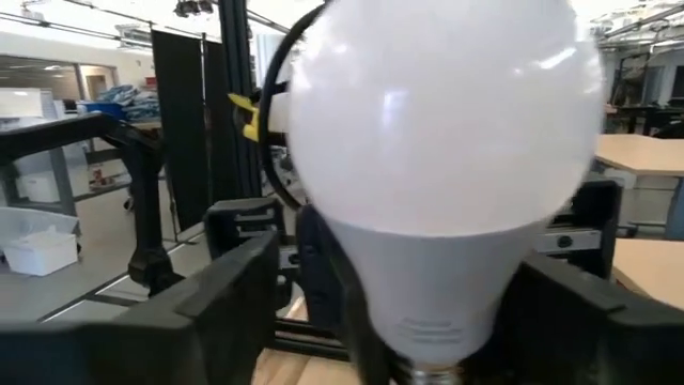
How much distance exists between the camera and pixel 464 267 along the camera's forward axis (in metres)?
0.06

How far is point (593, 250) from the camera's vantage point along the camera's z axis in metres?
0.14

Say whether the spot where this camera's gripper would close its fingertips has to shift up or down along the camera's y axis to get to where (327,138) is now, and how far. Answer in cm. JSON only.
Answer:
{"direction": "up", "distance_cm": 2.7}

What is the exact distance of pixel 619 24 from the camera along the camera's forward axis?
425.1 centimetres

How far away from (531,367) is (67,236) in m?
3.50

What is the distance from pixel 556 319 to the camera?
0.07 meters

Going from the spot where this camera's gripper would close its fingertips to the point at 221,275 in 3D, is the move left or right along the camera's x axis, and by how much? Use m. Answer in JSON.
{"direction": "left", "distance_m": 0.036}

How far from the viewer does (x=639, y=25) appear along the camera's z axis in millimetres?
4201

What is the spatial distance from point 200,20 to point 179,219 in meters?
2.88

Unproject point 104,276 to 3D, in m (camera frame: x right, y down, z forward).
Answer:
(-1.759, 0.643, 2.552)

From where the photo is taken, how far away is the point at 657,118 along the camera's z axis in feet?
12.85

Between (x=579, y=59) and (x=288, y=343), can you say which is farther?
(x=288, y=343)

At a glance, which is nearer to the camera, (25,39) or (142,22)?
(25,39)

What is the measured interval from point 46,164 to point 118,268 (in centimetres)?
109.0

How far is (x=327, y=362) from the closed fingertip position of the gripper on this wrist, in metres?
0.59

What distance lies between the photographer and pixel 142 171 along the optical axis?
0.63 m

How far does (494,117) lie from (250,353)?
0.07 m

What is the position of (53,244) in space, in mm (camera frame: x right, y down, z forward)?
(-2231, 422, 2664)

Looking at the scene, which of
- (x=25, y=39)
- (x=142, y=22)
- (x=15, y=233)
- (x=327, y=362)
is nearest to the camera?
(x=327, y=362)

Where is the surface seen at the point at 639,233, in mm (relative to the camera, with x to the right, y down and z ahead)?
(2393, 345, 2718)

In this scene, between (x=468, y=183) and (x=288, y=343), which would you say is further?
(x=288, y=343)

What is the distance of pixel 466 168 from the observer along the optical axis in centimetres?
5.4

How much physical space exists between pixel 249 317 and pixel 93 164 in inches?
159.42

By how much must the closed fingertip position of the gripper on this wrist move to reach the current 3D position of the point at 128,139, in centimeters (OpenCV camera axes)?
(-38.0, -10.7, 49.0)

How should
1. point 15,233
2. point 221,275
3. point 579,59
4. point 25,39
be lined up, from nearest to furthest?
1. point 579,59
2. point 221,275
3. point 15,233
4. point 25,39

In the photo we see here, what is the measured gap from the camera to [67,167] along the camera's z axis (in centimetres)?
292.0

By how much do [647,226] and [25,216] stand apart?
5.01 m
